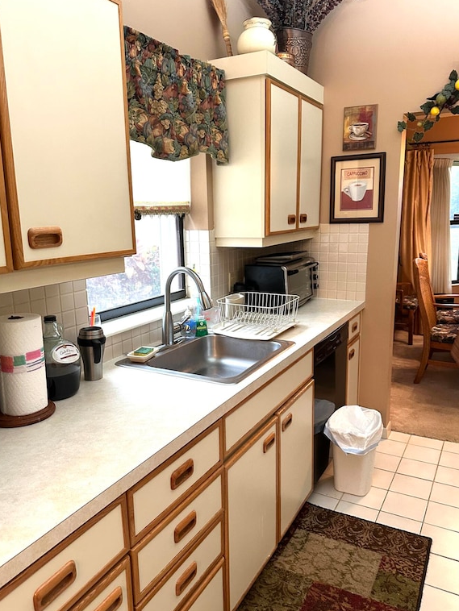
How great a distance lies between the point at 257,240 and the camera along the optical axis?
8.23ft

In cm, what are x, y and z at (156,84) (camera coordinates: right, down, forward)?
(-28, -84, 191)

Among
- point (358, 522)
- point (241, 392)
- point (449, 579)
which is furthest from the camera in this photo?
point (358, 522)

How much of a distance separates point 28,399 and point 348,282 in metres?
2.30

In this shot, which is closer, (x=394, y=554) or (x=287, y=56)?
(x=394, y=554)

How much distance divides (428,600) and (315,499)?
2.43 feet

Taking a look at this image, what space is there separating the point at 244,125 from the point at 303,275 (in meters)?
0.95

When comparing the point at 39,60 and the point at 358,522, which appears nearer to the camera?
the point at 39,60

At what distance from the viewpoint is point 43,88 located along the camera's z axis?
1230 millimetres

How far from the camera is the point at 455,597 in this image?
1.92m

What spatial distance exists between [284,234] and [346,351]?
0.77 m

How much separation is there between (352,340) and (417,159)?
3.64 m

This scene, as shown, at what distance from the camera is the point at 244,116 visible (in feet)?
7.92

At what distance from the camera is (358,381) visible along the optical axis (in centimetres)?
329

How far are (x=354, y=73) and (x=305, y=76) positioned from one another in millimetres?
399

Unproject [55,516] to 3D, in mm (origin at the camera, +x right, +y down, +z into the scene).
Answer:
(-347, 420, 982)

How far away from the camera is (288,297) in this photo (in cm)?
266

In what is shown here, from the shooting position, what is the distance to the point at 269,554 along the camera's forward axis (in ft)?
6.68

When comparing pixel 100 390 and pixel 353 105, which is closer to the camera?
pixel 100 390

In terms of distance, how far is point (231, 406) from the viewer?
63.3 inches

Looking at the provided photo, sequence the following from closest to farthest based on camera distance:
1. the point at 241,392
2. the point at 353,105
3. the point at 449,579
the point at 241,392
the point at 449,579
the point at 353,105

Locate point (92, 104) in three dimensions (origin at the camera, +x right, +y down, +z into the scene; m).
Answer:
(-0.38, -0.55, 1.38)

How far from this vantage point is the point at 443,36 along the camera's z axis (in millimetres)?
2726
